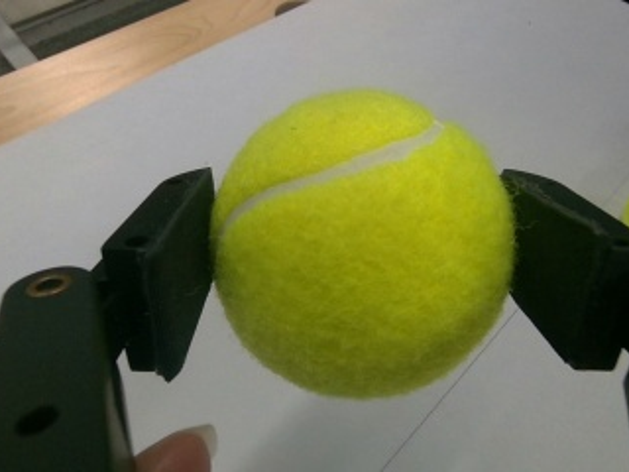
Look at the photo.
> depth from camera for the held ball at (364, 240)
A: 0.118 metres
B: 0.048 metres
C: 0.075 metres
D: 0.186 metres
C: 0.075 metres
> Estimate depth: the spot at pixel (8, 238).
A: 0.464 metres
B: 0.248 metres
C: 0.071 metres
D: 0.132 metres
B: 0.248 metres
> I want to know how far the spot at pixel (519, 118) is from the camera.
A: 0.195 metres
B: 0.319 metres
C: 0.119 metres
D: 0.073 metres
B: 0.319 metres
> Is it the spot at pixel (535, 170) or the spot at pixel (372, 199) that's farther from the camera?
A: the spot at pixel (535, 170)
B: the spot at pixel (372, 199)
A: the spot at pixel (535, 170)
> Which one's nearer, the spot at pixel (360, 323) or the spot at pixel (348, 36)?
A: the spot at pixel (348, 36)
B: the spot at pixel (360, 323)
B: the spot at pixel (360, 323)
